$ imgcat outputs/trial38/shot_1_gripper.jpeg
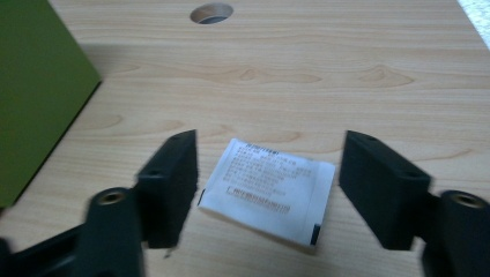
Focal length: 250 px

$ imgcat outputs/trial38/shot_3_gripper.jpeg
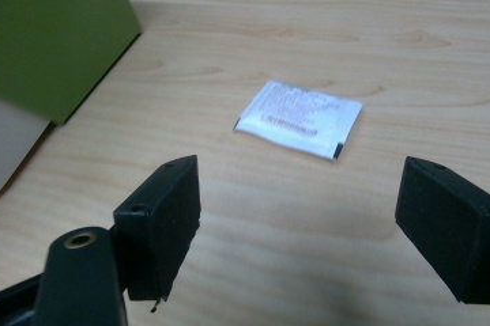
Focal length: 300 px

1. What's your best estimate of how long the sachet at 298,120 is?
64 mm
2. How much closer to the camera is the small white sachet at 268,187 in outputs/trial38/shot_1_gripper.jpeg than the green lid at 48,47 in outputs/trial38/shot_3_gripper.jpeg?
39 mm
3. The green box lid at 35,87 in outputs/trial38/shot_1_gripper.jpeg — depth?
162 mm
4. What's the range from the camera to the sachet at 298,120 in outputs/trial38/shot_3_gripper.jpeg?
178 mm
